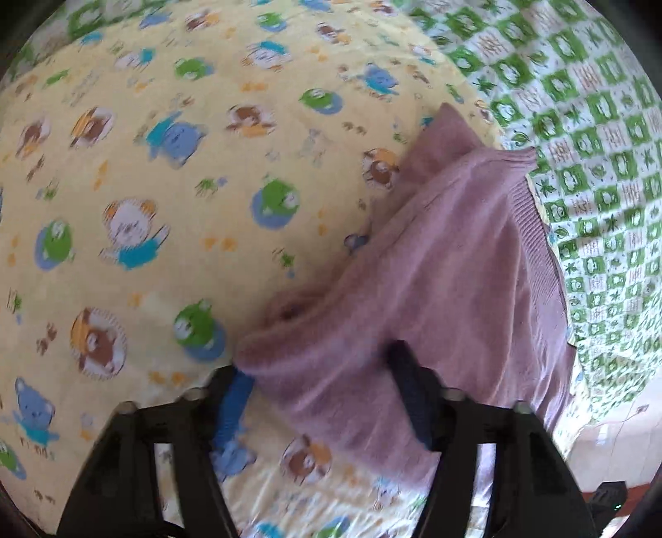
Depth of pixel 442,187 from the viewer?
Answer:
approx. 14.8 centimetres
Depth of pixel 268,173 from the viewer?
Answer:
approx. 14.2 centimetres
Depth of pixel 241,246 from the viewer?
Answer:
approx. 13.1 centimetres
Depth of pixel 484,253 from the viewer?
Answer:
approx. 16.6 centimetres
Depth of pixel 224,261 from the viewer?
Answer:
approx. 12.6 centimetres
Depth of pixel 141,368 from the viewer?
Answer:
approx. 9.7 centimetres
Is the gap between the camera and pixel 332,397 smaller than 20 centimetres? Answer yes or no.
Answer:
yes
